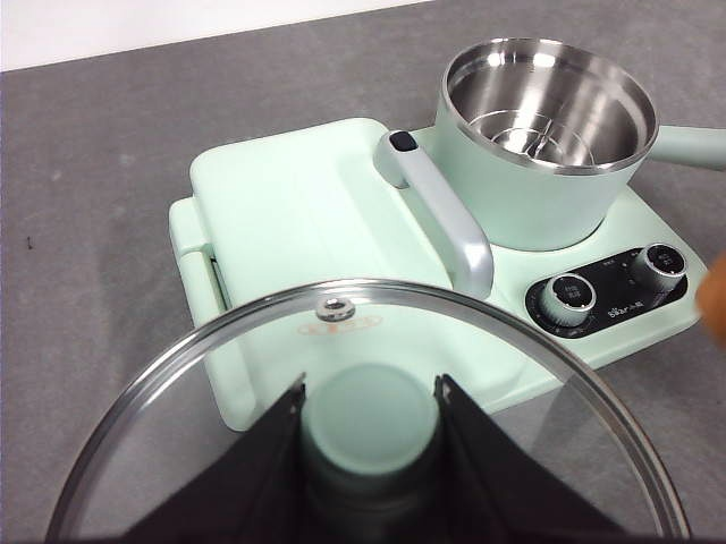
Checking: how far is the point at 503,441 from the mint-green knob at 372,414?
2.7 cm.
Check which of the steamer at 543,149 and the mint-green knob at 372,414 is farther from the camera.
The steamer.
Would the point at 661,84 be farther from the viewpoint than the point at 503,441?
Yes.
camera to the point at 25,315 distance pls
40.2 cm.
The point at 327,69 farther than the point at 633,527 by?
48.4 cm.
